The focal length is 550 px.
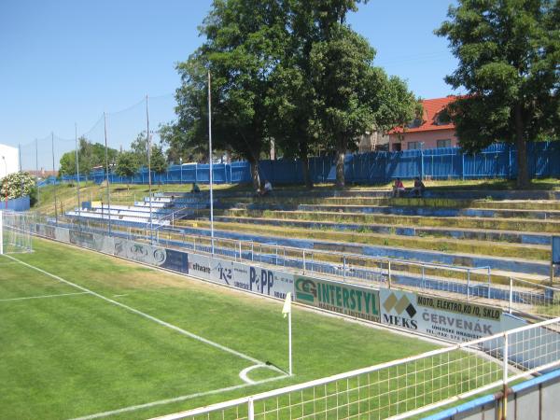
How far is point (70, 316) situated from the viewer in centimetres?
1817

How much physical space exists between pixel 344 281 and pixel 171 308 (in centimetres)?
623

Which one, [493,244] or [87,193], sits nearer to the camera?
[493,244]

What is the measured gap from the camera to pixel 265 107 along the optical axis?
35750 mm

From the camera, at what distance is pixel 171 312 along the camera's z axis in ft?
62.2

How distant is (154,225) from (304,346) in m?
27.9

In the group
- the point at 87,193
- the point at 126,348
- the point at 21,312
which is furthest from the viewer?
the point at 87,193

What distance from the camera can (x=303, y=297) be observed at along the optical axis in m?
19.8

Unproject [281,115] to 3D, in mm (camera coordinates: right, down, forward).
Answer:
(82, -5574, 32562)

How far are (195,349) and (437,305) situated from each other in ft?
22.0

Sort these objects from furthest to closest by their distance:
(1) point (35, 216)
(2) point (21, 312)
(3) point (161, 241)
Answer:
(1) point (35, 216) > (3) point (161, 241) > (2) point (21, 312)

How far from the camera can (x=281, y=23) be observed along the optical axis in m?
36.3

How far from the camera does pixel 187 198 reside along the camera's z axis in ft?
149

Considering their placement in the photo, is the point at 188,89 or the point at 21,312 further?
the point at 188,89

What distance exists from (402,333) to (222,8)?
2923cm

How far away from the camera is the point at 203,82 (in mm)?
35594

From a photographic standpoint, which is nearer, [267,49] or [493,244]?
[493,244]

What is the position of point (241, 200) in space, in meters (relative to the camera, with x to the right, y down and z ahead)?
(-2.73, -0.69, 39.00)

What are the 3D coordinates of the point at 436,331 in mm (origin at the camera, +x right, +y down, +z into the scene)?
(4350, 3389, 15398)

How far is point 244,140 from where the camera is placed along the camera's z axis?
39812 mm

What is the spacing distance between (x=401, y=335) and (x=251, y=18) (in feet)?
88.6

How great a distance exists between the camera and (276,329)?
16.5 metres

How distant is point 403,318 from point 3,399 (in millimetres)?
10612
